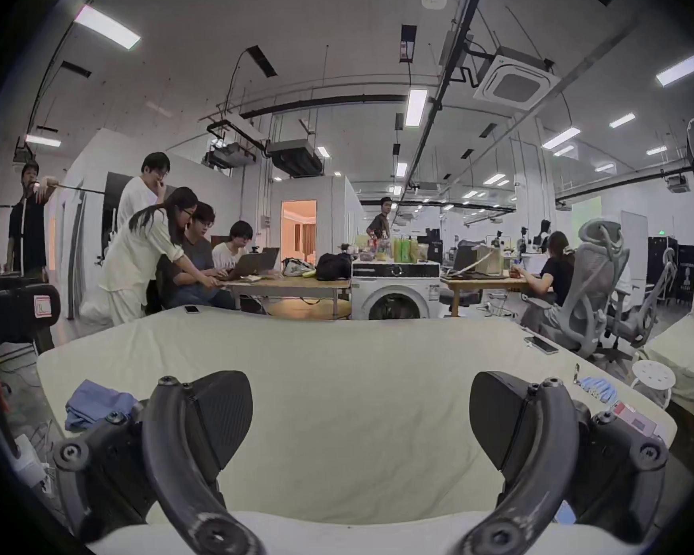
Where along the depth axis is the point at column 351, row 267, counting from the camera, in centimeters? 146.3 cm
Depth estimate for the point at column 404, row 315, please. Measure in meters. 1.503 m
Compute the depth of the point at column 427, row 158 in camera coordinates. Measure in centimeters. 745.9 cm
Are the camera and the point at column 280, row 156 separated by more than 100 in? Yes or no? yes
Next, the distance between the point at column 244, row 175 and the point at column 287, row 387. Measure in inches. 264.4 in
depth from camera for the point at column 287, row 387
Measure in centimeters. 54.2 cm
